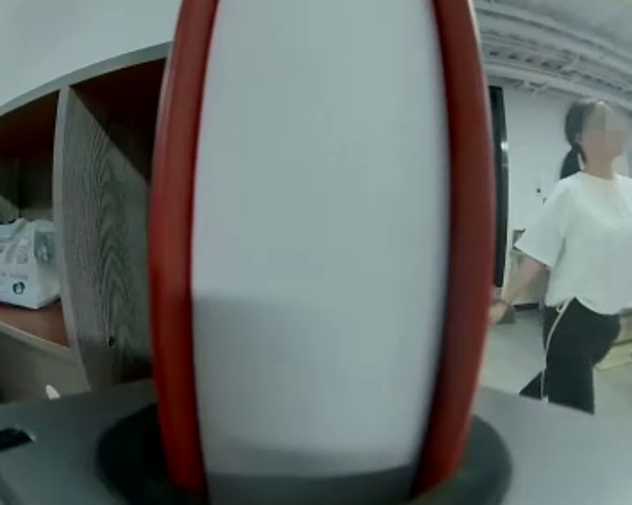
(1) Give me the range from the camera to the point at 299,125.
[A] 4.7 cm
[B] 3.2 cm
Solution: A
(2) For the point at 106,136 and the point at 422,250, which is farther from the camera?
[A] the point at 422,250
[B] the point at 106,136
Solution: B
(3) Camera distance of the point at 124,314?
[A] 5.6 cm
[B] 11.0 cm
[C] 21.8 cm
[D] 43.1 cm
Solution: C
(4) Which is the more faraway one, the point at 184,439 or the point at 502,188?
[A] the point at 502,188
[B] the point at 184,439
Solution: A
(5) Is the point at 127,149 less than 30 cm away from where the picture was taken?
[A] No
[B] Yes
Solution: B
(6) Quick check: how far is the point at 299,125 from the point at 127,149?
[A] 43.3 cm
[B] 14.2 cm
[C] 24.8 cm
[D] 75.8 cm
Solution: C
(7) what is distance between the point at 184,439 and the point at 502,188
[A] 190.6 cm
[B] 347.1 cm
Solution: B
